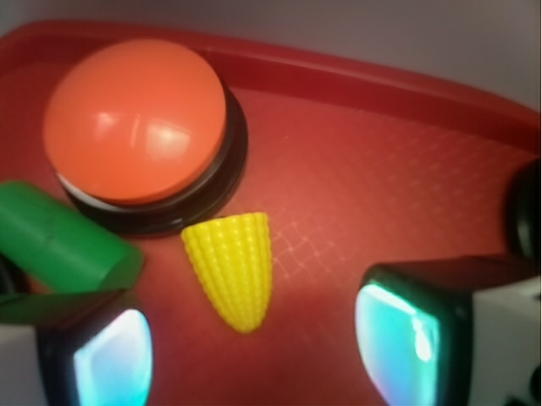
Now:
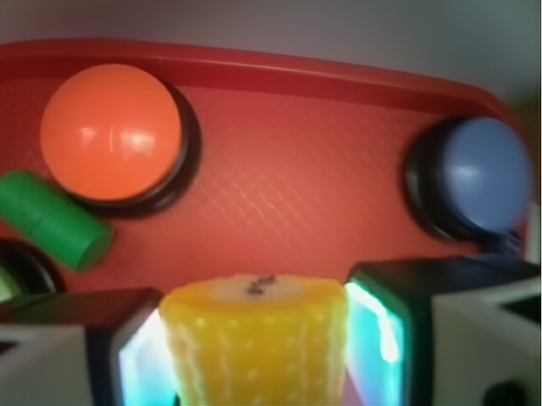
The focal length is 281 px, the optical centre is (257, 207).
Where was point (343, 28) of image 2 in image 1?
[438, 26]
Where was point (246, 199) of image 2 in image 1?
[296, 230]
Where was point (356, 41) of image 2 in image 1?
[451, 45]
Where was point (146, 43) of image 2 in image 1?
[197, 34]
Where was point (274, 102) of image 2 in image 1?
[342, 116]
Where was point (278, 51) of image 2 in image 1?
[352, 54]
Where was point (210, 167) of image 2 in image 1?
[254, 185]
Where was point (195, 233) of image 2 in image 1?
hidden
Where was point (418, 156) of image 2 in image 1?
[524, 197]
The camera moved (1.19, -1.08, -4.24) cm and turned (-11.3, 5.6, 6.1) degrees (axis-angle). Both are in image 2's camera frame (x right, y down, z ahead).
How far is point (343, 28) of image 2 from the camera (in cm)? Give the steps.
Match in image 1: (438, 26)
Lens distortion: too large to triangulate
Depth by eye ≈ 14.0 cm
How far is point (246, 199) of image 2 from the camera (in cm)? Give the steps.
Match in image 1: (296, 230)
Lens distortion: small
Without the rotation = (296, 230) rotated by (11.3, -5.6, -6.1) degrees = (268, 172)
Parallax in y = 172 - 199 = -27 px
Pixels from centre = 172 - 207 = -35 px
Depth = (focal length · move down - pixels from centre · move ahead) / parallax = (281 · (-1.08) - (-35) · (-4.24)) / (-27) = (-303.48 - 148.4) / (-27) = -451.88 / (-27) = 16.7 cm
